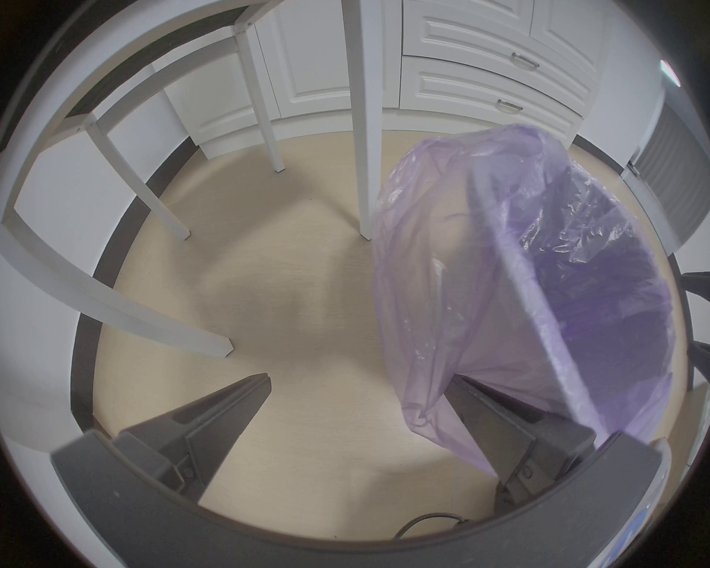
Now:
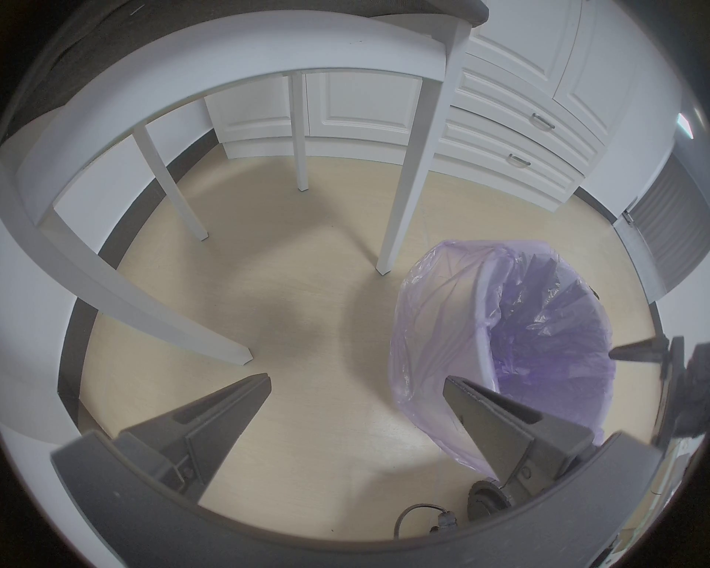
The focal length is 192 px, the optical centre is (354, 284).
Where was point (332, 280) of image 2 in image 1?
[312, 254]
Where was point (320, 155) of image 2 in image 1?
[297, 135]
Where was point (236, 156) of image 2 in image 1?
[214, 155]
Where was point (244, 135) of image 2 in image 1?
[217, 132]
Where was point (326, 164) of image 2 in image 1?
[303, 142]
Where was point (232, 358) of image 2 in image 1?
[207, 350]
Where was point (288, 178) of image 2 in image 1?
[265, 163]
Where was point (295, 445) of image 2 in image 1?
[285, 442]
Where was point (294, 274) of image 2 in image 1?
[273, 254]
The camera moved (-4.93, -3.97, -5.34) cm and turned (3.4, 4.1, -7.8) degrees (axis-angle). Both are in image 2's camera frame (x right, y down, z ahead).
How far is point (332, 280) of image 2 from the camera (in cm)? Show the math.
Same point in image 1: (312, 254)
Lens distortion: small
Corrected for the turn = (312, 254) rotated by (-3.4, -4.1, 7.8) degrees = (302, 259)
Parallax in x = 302 - 332 = -30 px
Pixels from centre = 302 - 354 = -52 px
Depth = (focal length · move right - pixels from centre · move ahead) / parallax = (192 · (-4.93) - (-52) · (-5.34)) / (-30) = (-946.56 - 277.68) / (-30) = -1224.24 / (-30) = 40.8 cm
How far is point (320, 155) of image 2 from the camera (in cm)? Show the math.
Same point in image 1: (297, 135)
Lens distortion: too large to triangulate
Depth ≈ 65.6 cm
